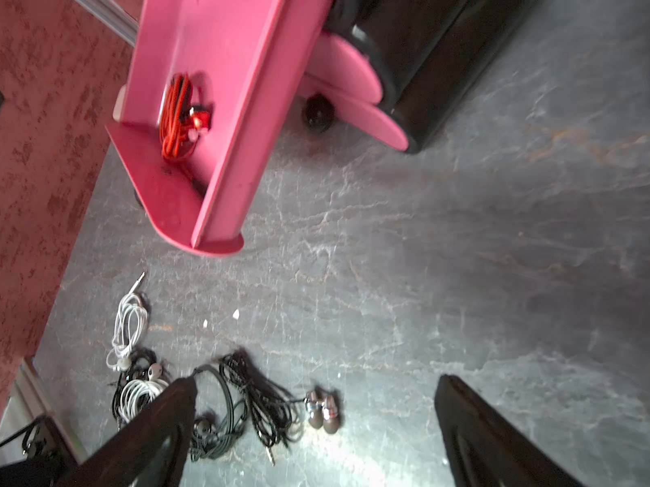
Q: Depth-wise, the point at (x=143, y=283) or the point at (x=363, y=97): which comes first?
(A) the point at (x=363, y=97) (B) the point at (x=143, y=283)
A: (A)
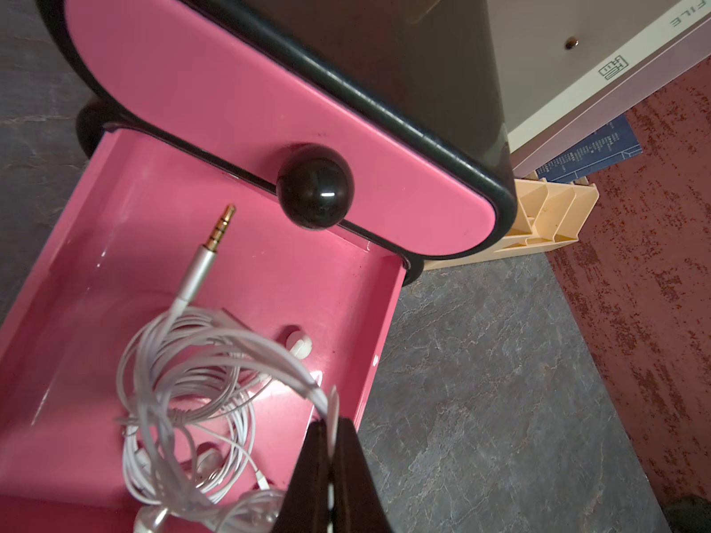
Q: Depth-wise, the point at (x=161, y=233) or the point at (x=566, y=255): which comes first?
(A) the point at (x=161, y=233) (B) the point at (x=566, y=255)
A: (A)
